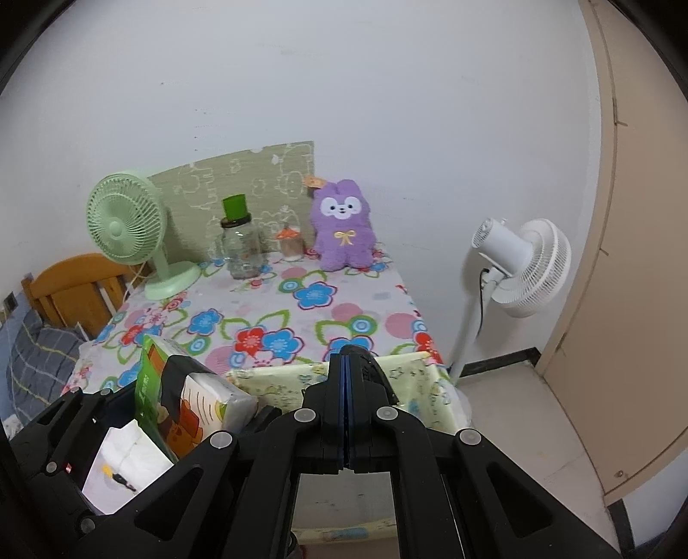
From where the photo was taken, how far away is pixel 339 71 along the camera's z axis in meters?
0.46

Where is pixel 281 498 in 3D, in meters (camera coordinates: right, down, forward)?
(-0.014, 0.046, 0.046)

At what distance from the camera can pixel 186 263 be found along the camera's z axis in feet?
2.09

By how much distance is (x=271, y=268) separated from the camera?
0.61 m

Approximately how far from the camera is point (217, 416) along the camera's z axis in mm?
80

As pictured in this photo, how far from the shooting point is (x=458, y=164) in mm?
608

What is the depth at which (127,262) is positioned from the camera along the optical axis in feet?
1.49

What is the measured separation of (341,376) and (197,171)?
684mm

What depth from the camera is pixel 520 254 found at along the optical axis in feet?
1.82

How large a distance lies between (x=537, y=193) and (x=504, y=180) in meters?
0.16

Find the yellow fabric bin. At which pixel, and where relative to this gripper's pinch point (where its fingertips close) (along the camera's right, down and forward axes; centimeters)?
(424,382), offset (7.5, 4.5, 10.0)

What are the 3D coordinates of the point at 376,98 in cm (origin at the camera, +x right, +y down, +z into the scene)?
(8.3, -47.0, 50.4)

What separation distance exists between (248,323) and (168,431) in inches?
14.65

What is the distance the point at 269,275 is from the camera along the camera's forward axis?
586 millimetres

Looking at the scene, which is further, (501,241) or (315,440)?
(501,241)

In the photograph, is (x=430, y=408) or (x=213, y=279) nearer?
(x=430, y=408)

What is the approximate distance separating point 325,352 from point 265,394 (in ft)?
0.48
